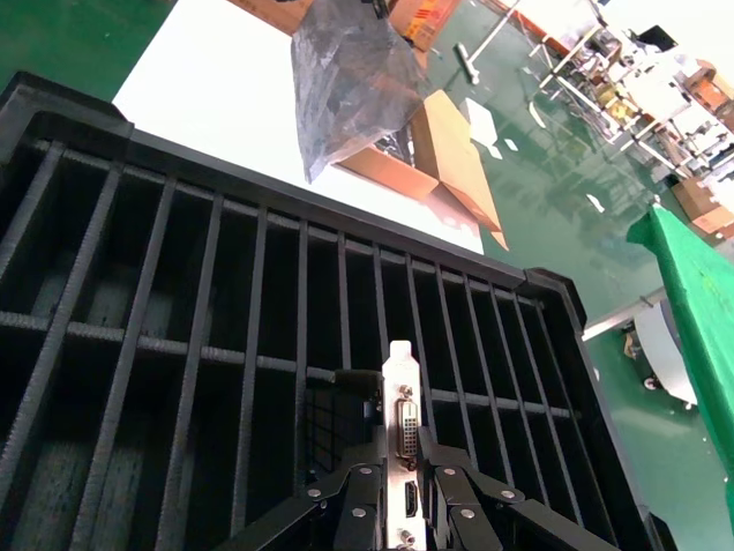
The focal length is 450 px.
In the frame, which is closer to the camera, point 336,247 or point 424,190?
point 336,247

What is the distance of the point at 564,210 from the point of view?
286.3 centimetres

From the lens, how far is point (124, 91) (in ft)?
1.76

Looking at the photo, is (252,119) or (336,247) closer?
(336,247)

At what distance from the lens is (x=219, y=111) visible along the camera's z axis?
611 millimetres

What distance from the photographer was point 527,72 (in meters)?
3.97

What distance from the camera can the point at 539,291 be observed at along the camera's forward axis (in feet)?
1.77

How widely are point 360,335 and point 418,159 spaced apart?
1.552 ft

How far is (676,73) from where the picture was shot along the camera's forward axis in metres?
3.77

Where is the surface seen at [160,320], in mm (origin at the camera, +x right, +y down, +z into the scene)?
(-193, 42, 424)

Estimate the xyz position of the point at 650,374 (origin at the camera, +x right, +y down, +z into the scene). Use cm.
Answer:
(137.8, 48.3, 216.7)

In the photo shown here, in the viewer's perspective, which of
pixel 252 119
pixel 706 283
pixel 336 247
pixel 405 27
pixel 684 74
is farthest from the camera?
pixel 684 74

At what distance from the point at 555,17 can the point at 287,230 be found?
4.94 meters

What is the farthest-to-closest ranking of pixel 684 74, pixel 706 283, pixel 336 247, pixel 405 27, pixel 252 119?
pixel 684 74 > pixel 405 27 > pixel 706 283 > pixel 252 119 > pixel 336 247

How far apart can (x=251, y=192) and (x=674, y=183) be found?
524.3cm

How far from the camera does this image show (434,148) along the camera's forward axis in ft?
2.58

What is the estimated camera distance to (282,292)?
16.01 inches

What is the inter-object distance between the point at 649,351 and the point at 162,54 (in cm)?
232.9

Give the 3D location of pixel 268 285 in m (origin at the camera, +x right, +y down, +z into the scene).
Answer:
(-0.094, 0.010, 0.431)

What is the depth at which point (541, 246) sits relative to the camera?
2.44 m

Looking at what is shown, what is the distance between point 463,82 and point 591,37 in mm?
1825

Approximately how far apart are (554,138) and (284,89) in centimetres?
326.7

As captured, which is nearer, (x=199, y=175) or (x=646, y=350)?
(x=199, y=175)
